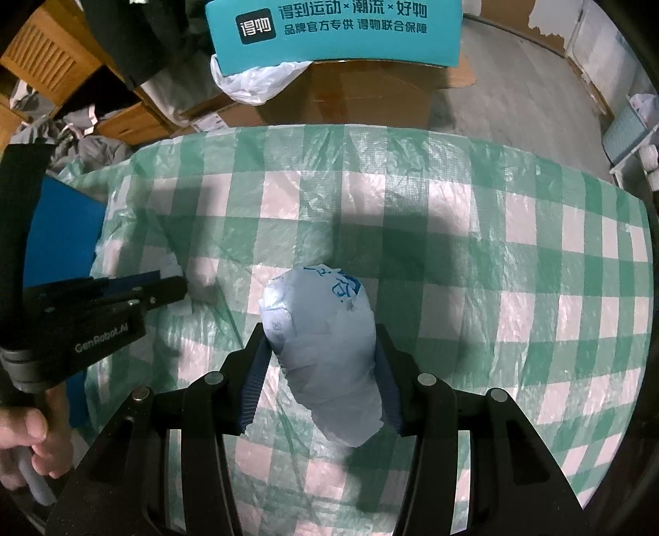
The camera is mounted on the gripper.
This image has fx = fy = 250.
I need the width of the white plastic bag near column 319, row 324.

40 mm.

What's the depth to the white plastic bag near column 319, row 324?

96 mm.

